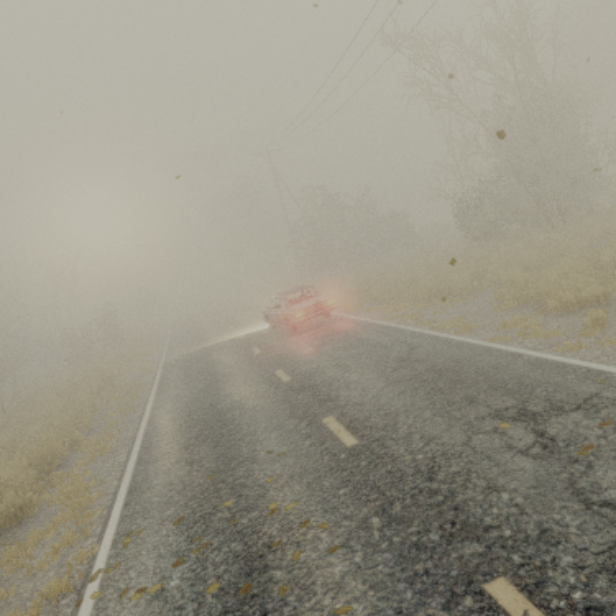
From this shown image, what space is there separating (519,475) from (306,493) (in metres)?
2.55

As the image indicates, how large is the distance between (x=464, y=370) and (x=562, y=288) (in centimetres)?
449

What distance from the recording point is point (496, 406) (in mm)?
7442

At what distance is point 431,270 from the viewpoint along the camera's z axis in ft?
75.3

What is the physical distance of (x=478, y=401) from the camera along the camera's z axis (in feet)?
25.6

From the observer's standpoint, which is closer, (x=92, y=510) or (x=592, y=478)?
(x=592, y=478)

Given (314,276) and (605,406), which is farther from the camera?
(314,276)

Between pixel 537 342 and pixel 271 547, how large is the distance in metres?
6.59

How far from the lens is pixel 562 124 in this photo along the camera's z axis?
22413 mm

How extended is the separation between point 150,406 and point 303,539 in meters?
10.9

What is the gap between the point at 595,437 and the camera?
19.3ft

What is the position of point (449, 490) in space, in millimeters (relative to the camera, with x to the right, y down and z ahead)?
(1463, 1843, 5782)

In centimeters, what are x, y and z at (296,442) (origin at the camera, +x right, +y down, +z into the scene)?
(-19, 205, 860)

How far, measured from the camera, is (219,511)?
726cm

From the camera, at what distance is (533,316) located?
1161cm

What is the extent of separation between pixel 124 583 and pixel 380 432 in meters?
3.71

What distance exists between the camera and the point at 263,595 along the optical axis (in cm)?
522

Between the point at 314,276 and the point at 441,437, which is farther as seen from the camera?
the point at 314,276

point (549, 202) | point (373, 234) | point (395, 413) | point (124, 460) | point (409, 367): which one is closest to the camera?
point (395, 413)

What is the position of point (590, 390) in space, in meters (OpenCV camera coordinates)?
(3.66, 1.01, 7.07)

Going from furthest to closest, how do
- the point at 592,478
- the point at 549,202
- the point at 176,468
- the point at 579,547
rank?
1. the point at 549,202
2. the point at 176,468
3. the point at 592,478
4. the point at 579,547

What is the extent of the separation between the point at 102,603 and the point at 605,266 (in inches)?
516
